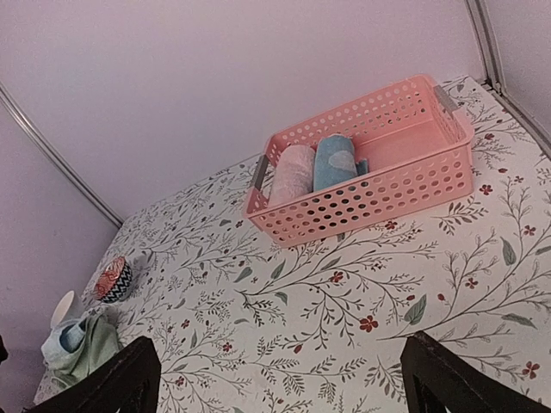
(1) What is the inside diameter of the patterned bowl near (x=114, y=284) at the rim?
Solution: 109 mm
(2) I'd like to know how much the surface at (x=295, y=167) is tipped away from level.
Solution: 22 deg
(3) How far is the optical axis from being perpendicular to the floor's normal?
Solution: 32 deg
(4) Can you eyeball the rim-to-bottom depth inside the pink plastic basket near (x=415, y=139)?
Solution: 81 mm
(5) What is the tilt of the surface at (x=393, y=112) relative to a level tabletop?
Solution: 82 deg
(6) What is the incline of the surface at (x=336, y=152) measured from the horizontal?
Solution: 10 deg
